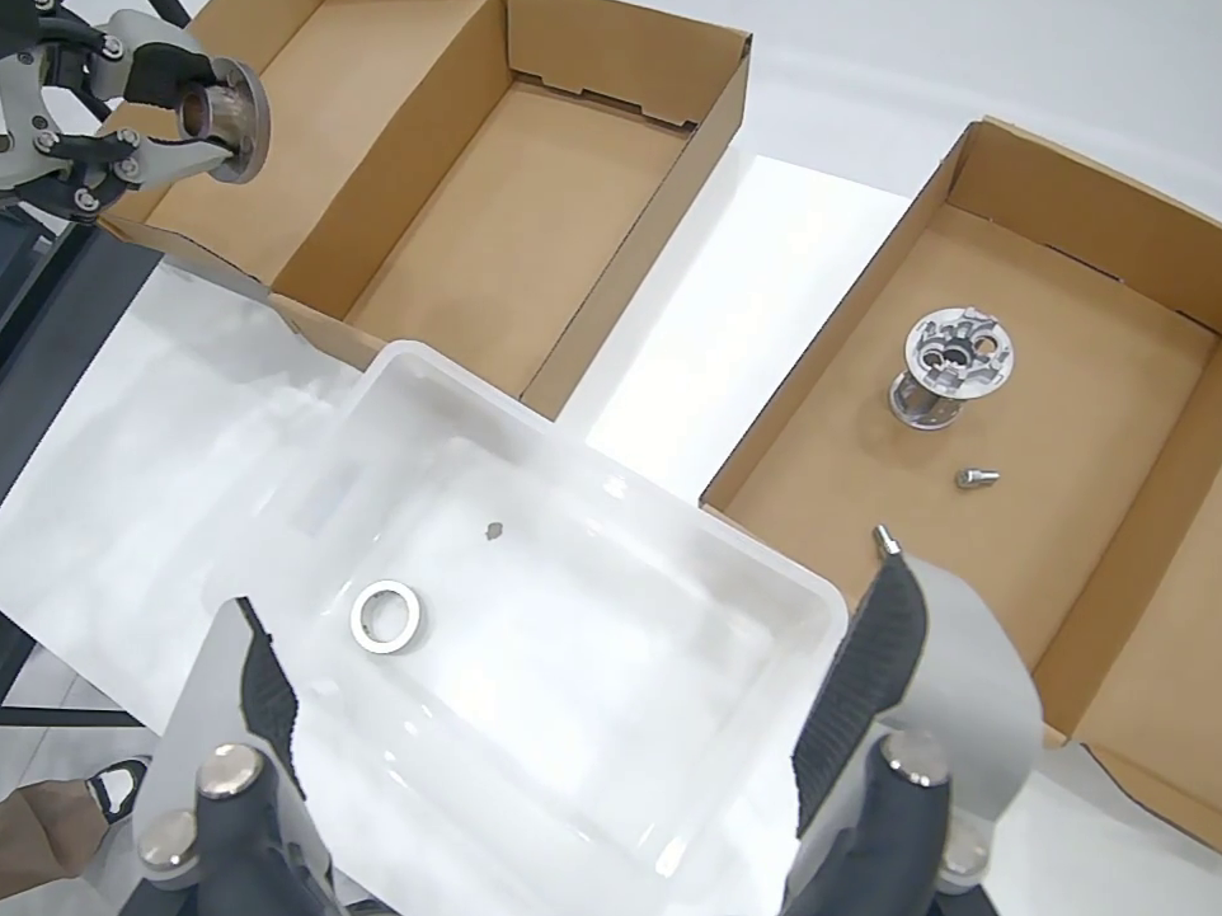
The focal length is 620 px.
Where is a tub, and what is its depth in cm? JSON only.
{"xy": [606, 465], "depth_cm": 33.3}
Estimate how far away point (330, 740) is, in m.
0.402
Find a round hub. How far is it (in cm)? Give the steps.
Pixel: (955, 362)
Edge pixels: (915, 325), (970, 401)
Span in the image = √((970 - 915)² + (401 - 325)²) = 94 px
True span ≈ 5.4 cm
Distance = focal length × true span / span in the image = 620 × 5.4 / 94 = 35.6 cm
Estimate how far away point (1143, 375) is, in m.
0.372
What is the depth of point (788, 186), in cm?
44.8
